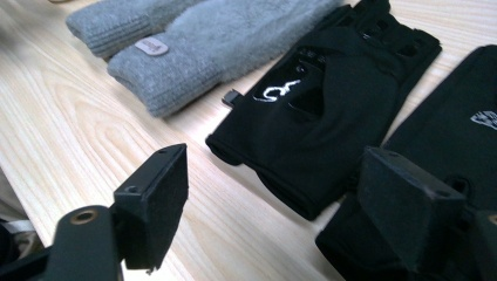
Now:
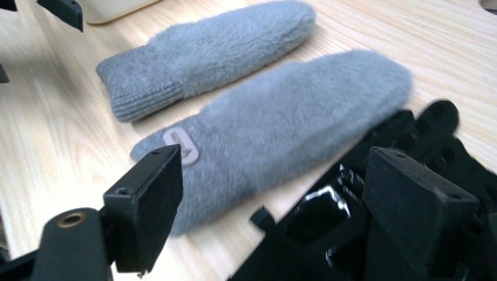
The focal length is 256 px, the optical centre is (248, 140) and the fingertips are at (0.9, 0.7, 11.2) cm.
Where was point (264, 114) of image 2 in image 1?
[222, 14]
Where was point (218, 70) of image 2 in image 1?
[179, 3]
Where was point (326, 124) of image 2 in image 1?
[277, 16]
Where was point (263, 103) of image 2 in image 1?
[219, 7]
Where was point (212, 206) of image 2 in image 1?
[185, 83]
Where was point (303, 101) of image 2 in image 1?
[254, 1]
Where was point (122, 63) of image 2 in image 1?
[90, 11]
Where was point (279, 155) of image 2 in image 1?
[239, 40]
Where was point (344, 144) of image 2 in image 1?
[294, 32]
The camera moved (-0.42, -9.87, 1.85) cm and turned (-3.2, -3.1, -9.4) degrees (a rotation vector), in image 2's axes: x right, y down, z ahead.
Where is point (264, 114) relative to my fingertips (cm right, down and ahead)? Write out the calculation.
In image 1: (222, 14)
Lens distortion: small
With the camera's turn undone = (222, 14) rotated by (3.2, 3.1, 9.4) degrees = (258, -5)
Shift in y = -5 - 114 = -119 px
Pixels from centre = -5 - 140 = -145 px
Depth = (focal length × move down - pixels from centre × move ahead) / shift = (256 × (-9.87) - (-145) × 1.85) / (-119) = (-2526.72 - (-268.25)) / (-119) = -2258.47 / (-119) = 19.0 cm
Right of the camera = (x - centre x) × depth / focal length = (264 - 248) × 19.0 / 256 = 1.2 cm
Down from the camera = (y - centre y) × depth / focal length = (114 - 140) × 19.0 / 256 = -1.9 cm
Offset = (right, down, depth) - fingertips = (1.2, -1.9, 19.0) - (0.9, 0.7, 11.2) = (0.3, -2.6, 7.8) cm
Between the fingers? no
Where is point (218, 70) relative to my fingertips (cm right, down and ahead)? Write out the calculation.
In image 1: (179, 3)
Lens distortion: small
With the camera's turn undone = (179, 3) rotated by (3.2, 3.1, 9.4) degrees = (216, -23)
Shift in y = -23 - 70 = -93 px
Pixels from centre = -23 - 140 = -163 px
Depth = (focal length × move down - pixels from centre × move ahead) / shift = (256 × (-9.87) - (-163) × 1.85) / (-93) = (-2526.72 - (-301.55)) / (-93) = -2225.17 / (-93) = 23.9 cm
Right of the camera = (x - centre x) × depth / focal length = (218 - 248) × 23.9 / 256 = -2.8 cm
Down from the camera = (y - centre y) × depth / focal length = (70 - 140) × 23.9 / 256 = -6.5 cm
Offset = (right, down, depth) - fingertips = (-2.8, -6.5, 23.9) - (0.9, 0.7, 11.2) = (-3.7, -7.2, 12.7) cm
Between the fingers? no
